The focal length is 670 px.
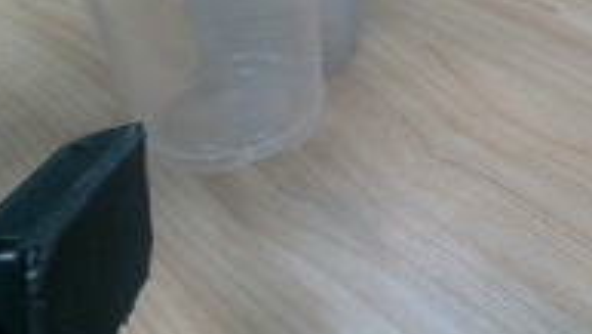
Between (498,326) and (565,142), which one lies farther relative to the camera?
(565,142)

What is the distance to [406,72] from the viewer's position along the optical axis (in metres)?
0.28

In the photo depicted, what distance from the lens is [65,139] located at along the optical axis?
27.2 centimetres

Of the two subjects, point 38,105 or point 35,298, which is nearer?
point 35,298

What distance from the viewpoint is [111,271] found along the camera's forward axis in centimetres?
8.7

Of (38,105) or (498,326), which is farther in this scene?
(38,105)

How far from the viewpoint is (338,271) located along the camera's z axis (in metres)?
0.21

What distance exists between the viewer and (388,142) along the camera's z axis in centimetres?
25.0

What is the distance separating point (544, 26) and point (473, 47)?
3.5cm

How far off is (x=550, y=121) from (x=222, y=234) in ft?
0.42

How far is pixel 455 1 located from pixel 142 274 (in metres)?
0.25

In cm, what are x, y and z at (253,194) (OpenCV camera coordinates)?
(-1.5, 1.0, 23.9)

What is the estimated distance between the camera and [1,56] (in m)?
0.32

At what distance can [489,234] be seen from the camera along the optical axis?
0.21 metres

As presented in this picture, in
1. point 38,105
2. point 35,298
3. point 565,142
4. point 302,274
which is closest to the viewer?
point 35,298

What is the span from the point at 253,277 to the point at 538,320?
8.7 cm

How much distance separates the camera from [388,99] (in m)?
0.27

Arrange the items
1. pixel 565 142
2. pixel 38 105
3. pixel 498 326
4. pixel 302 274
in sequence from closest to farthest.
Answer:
pixel 498 326, pixel 302 274, pixel 565 142, pixel 38 105

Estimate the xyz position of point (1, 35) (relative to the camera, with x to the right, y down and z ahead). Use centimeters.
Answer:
(-14.7, -6.6, 33.4)

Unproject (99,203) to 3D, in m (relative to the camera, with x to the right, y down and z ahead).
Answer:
(-0.024, 0.004, 0.082)

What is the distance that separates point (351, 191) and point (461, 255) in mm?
45

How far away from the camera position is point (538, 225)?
8.46 inches
